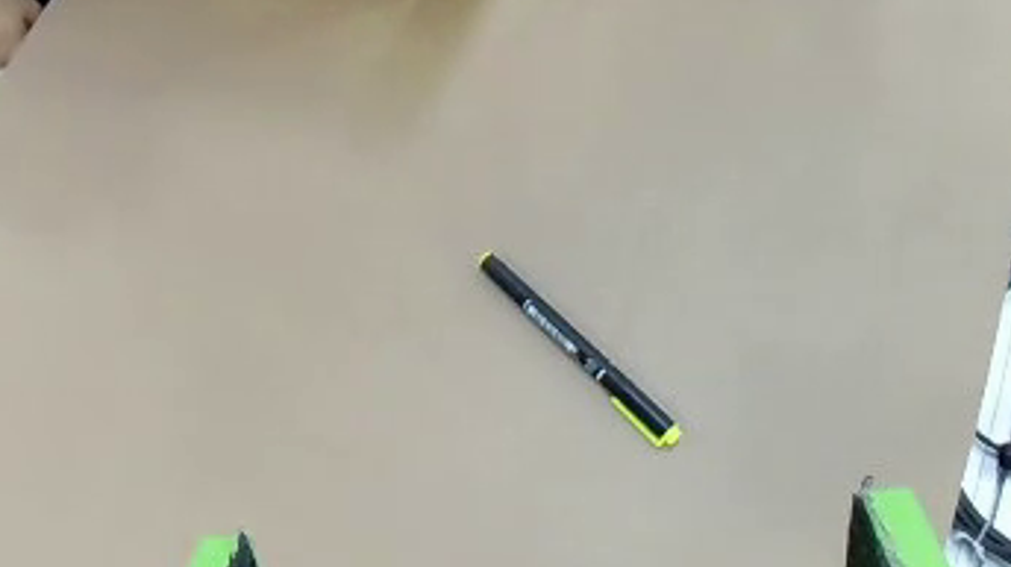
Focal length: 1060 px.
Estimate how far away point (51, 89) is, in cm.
61.1
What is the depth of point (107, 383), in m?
0.530
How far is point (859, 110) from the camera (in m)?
0.564
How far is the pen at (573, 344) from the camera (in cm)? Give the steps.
Actual span ≈ 13.3 cm
Edge pixels: (484, 255), (674, 444)
Apparent span = √((674 - 484)² + (444 - 255)²) = 268 px
Depth = focal length × actual span / apparent span = 1060 × 13.3 / 268 = 52.6 cm
